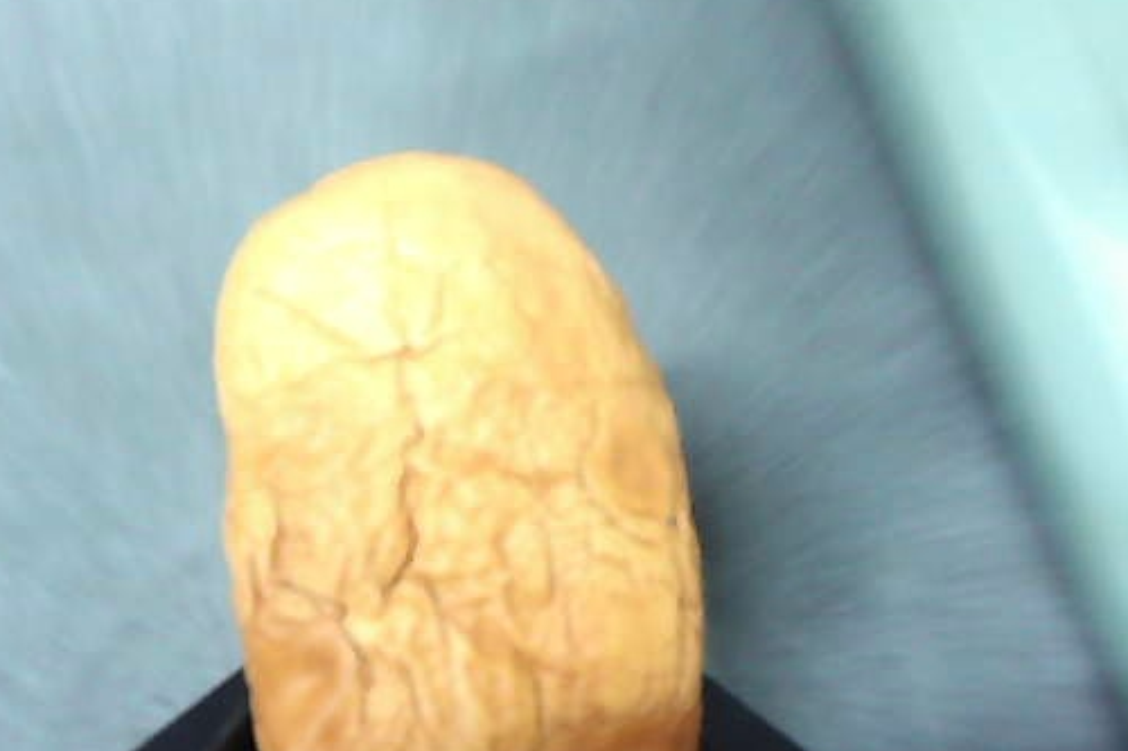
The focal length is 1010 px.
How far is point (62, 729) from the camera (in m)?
0.17
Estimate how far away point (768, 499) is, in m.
0.18
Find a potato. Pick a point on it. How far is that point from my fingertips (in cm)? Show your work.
Where the fingertips would meet: at (468, 694), depth ≈ 12.3 cm
Potato: at (465, 544), depth ≈ 9.6 cm
Ahead = object depth - fingertip depth = 9.6 - 12.3 = -2.7 cm
Right of the fingertips ≈ 0.0 cm
Down from the fingertips ≈ -2.1 cm
Distance = √(ahead² + right² + down²) = √((-2.7)² + 0.0² + (-2.1)²) = 3.4 cm
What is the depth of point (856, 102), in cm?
19.8
